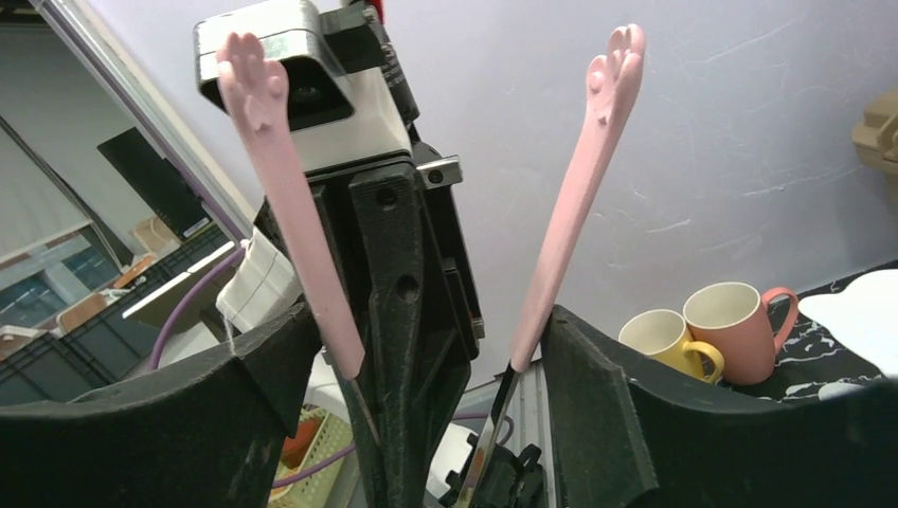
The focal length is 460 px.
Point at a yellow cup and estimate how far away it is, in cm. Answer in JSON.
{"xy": [656, 333], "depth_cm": 55.8}
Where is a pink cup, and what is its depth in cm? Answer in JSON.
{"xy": [724, 309], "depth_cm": 54.6}
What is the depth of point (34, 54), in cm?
269.7
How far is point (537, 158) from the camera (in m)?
0.633
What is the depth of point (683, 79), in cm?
56.4
